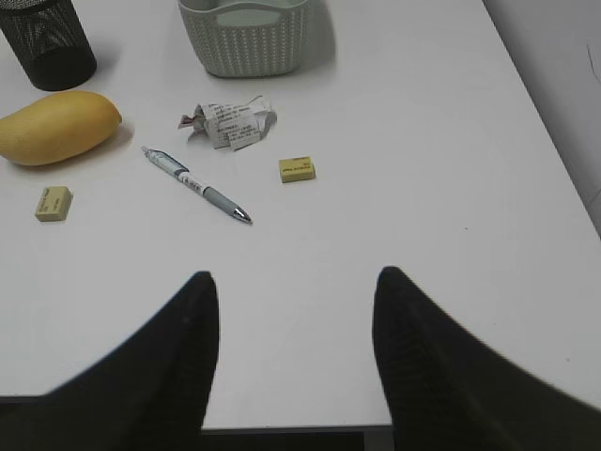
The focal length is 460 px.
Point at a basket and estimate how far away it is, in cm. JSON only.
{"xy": [238, 38], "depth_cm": 48.8}
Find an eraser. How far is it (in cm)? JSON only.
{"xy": [54, 202], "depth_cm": 42.1}
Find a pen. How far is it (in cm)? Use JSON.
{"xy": [163, 160], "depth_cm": 45.4}
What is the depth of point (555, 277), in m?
0.376
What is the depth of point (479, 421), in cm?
6.1
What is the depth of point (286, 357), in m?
0.340
